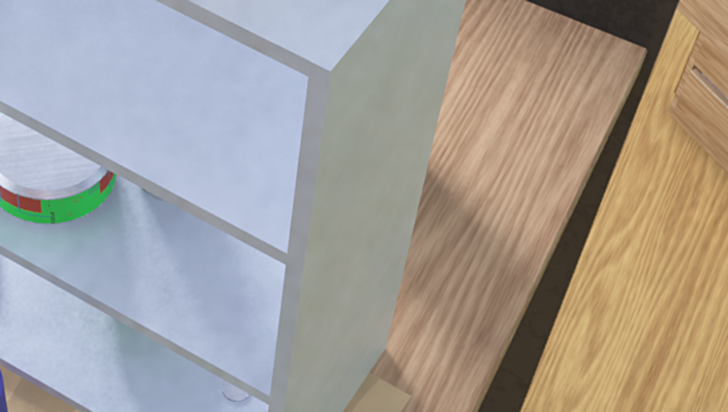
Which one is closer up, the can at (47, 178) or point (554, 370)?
the can at (47, 178)
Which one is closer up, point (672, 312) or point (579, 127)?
point (579, 127)
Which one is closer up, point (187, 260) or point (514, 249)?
point (187, 260)
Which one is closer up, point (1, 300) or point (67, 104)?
point (67, 104)
